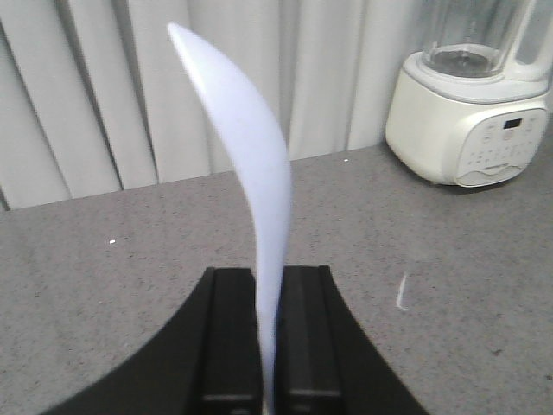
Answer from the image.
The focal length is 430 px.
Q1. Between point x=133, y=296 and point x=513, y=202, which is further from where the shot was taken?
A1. point x=513, y=202

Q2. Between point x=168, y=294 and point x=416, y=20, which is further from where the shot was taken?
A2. point x=416, y=20

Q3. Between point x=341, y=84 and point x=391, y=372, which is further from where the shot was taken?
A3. point x=341, y=84

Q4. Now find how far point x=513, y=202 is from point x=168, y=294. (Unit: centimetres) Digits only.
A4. 55.4

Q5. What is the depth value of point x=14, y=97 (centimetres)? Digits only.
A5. 59.6

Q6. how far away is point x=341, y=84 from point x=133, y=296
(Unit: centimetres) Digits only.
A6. 48.2

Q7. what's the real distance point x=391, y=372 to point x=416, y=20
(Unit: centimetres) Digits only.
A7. 70.6

